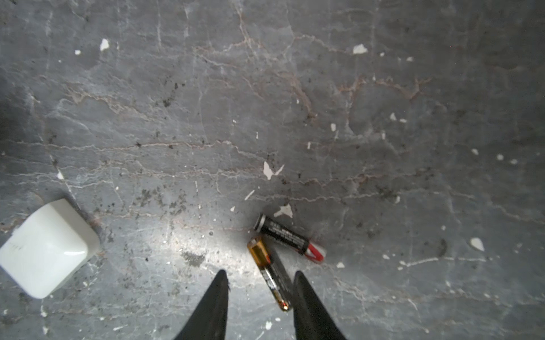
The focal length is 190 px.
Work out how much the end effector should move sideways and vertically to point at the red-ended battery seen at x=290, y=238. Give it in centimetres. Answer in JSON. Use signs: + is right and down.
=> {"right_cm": 1.8, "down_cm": -0.6}
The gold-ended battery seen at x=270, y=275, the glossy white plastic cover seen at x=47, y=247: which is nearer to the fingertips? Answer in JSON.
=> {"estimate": "gold-ended battery"}
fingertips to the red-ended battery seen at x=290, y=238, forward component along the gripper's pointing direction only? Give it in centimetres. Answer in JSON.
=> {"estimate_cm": 1.9}
